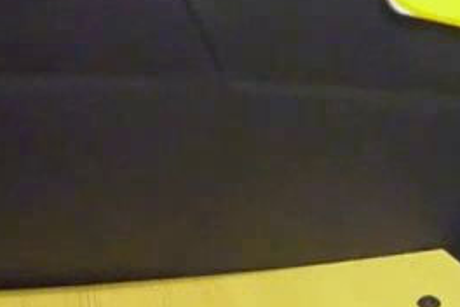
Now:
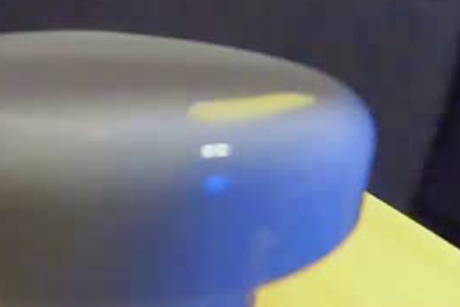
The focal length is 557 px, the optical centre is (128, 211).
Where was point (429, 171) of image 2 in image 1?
out of view
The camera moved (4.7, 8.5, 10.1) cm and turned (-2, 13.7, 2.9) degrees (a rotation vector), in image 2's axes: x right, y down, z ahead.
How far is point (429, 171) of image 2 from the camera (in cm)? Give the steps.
Match in image 1: out of view, so can't triangulate
Depth ≈ 66.4 cm
